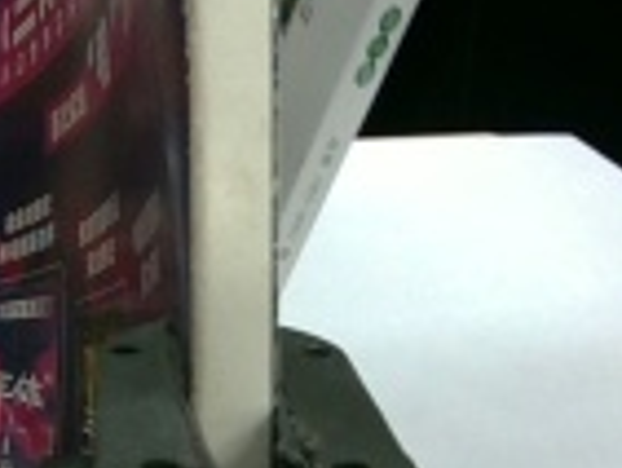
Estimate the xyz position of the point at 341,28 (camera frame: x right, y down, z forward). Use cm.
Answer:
(0.6, -5.1, 25.3)

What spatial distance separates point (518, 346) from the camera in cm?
45.9

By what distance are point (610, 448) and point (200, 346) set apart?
0.360m

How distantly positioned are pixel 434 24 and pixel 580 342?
1167 mm

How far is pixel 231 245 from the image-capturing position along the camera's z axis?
91 millimetres

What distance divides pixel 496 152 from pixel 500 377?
0.827ft

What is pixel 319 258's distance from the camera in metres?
0.468

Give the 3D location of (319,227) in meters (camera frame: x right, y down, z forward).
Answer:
(0.003, -0.003, 0.494)

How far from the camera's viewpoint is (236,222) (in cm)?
9.1

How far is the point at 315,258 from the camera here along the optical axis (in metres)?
0.466

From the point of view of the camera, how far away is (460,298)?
47.9 cm

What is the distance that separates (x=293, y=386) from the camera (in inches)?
3.75

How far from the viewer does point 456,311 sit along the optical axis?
0.467 m

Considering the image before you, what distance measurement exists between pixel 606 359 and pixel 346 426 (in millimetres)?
412

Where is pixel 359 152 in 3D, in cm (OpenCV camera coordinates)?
(2.6, -4.7, 59.1)

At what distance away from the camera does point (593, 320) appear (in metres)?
0.505
